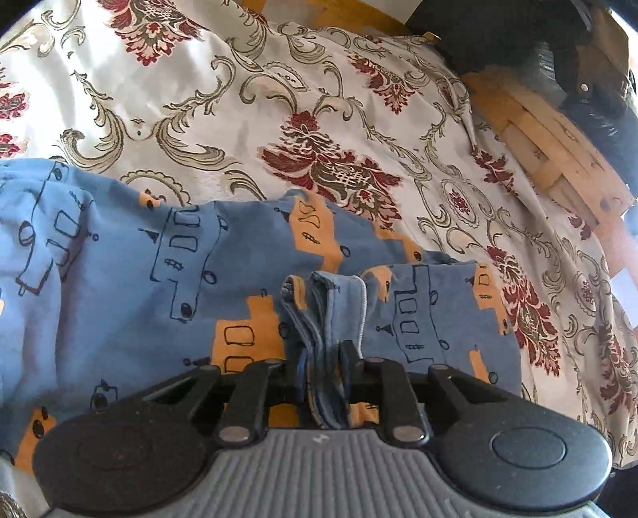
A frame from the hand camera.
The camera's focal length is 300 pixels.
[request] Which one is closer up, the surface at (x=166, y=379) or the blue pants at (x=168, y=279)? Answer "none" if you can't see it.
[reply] Going with the surface at (x=166, y=379).
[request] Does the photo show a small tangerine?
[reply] No.
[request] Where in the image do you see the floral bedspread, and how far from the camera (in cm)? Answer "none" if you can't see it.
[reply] (x=239, y=99), 28.0 centimeters
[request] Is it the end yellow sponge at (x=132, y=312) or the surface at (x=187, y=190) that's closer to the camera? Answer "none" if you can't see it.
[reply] none
